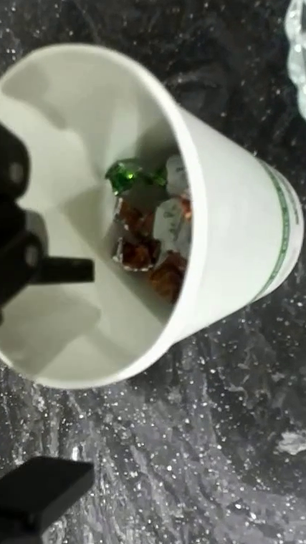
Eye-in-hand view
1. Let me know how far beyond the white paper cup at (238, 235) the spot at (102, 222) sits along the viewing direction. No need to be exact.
How much farther the spot at (102, 222) is than the white paper cup at (238, 235) from the camera: 7 cm.
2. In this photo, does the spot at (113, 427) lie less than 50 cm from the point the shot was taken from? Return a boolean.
true
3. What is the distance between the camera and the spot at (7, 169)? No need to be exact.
The camera sees the spot at (7, 169) at a depth of 11 cm.
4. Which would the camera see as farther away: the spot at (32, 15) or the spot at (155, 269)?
Between the spot at (32, 15) and the spot at (155, 269), the greater distance from the camera belongs to the spot at (32, 15).
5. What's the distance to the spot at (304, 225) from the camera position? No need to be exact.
The image puts the spot at (304, 225) at a depth of 21 cm.
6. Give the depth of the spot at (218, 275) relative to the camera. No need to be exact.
The spot at (218, 275) sits 13 cm from the camera.
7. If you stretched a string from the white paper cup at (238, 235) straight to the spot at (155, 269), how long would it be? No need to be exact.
Straight-line distance, the white paper cup at (238, 235) to the spot at (155, 269): 7 cm.
